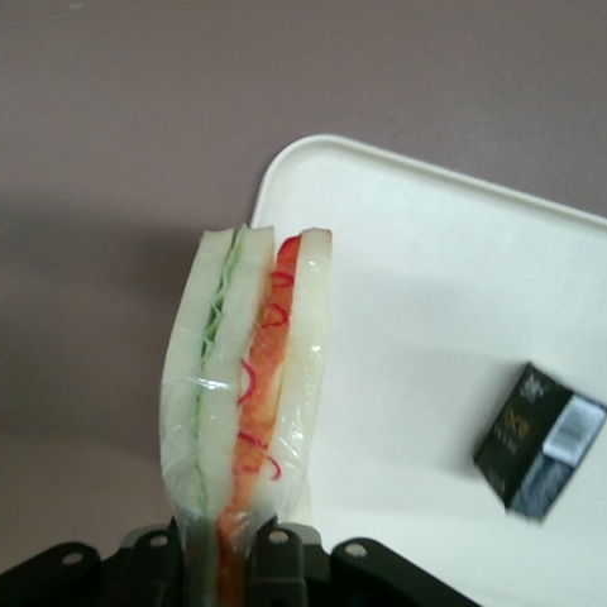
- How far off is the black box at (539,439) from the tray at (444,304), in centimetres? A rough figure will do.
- About 9 centimetres.
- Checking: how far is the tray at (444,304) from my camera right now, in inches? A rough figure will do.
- Roughly 11 inches.
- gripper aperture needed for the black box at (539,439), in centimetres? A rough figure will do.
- I'd say 5 centimetres.
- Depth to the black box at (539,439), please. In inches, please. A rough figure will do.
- Around 10 inches.
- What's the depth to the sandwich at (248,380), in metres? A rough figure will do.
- Maybe 0.14 metres.
